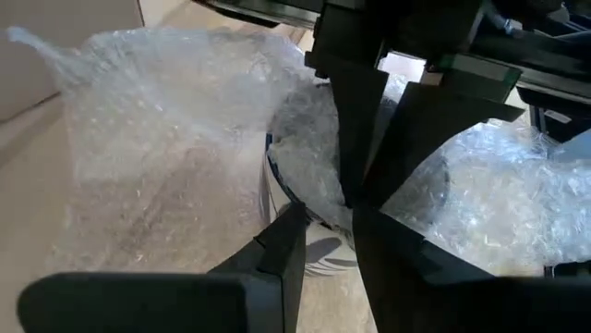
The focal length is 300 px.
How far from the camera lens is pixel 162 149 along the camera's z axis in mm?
234

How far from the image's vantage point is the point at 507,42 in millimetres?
109

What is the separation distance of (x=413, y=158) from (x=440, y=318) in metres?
0.08

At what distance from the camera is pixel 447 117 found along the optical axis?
4.41 inches

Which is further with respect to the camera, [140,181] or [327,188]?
[140,181]

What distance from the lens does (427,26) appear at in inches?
4.19

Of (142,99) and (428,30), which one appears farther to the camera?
(142,99)

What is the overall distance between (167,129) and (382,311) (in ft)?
0.70

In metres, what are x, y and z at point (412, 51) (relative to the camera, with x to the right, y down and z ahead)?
(0.046, -0.048, 0.120)

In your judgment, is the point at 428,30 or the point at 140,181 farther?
the point at 140,181

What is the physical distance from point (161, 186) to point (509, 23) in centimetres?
21.9

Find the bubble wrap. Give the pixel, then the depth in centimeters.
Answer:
[341,207], 12.1 centimeters

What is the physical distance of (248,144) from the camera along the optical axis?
0.833 ft

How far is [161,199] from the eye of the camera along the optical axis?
0.700ft

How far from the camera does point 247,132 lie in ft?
0.85

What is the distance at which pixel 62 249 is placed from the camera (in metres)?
0.18

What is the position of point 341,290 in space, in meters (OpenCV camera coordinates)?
(0.030, 0.086, 0.210)

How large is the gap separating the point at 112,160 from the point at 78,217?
4.7cm
